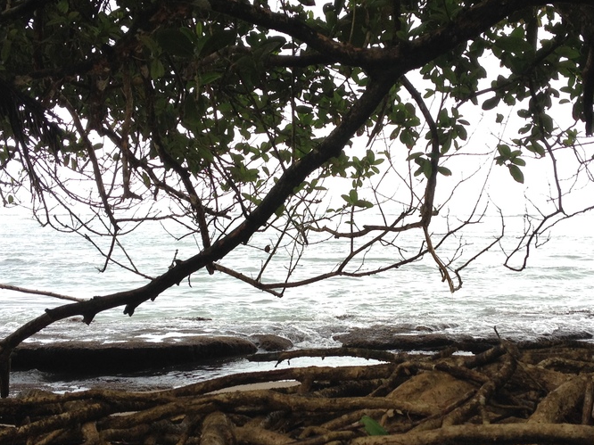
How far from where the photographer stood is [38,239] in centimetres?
3006

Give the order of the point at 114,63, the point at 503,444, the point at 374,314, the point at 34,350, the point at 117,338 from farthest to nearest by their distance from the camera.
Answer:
the point at 374,314 → the point at 117,338 → the point at 34,350 → the point at 114,63 → the point at 503,444

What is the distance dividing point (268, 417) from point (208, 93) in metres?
2.29

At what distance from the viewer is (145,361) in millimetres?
8390

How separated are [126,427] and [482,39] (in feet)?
9.52

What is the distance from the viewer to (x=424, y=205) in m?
3.45

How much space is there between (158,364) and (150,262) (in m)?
14.6

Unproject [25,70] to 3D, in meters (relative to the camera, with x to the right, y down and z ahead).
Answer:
(-1.90, -1.06, 5.33)

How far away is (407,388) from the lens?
132 inches

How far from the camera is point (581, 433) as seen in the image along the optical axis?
7.66ft

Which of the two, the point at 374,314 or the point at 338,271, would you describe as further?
the point at 374,314

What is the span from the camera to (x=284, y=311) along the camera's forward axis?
42.3ft

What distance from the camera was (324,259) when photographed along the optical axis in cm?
2208

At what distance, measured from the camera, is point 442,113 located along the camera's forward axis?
443 cm

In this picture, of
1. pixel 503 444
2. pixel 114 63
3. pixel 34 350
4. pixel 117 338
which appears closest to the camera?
pixel 503 444

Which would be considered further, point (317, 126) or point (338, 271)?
point (317, 126)

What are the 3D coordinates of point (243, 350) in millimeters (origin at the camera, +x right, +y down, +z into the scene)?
(-651, 1585, 8959)

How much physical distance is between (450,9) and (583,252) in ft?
67.0

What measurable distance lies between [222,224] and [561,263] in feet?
55.0

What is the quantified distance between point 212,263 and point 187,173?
2.64 feet

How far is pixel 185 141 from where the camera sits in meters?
4.57

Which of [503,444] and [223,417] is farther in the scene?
[223,417]

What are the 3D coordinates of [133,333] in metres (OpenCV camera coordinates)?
(-2.37, 1.63, 10.66)
